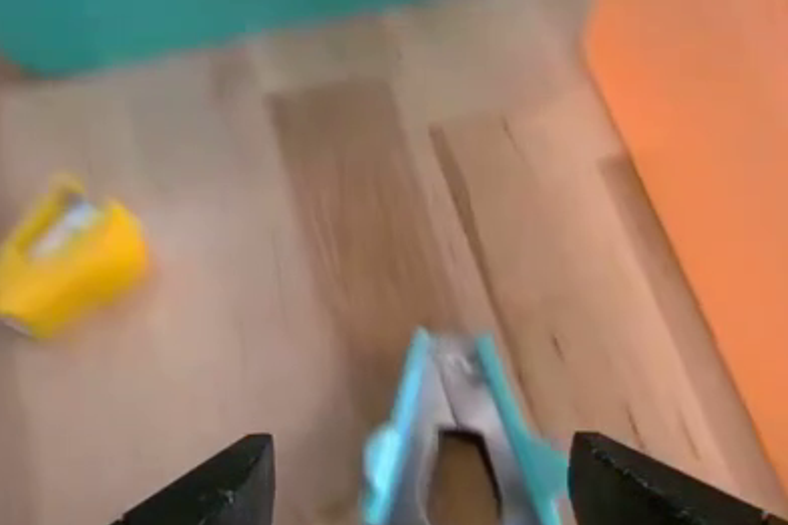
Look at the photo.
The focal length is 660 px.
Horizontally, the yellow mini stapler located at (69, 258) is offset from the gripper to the left.
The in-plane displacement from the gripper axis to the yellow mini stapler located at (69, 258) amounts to 8.3 centimeters to the left and 2.1 centimeters up.
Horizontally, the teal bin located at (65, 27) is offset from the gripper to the left.
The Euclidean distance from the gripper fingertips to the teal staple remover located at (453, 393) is 5.0 centimeters.
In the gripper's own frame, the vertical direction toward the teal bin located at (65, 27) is up.
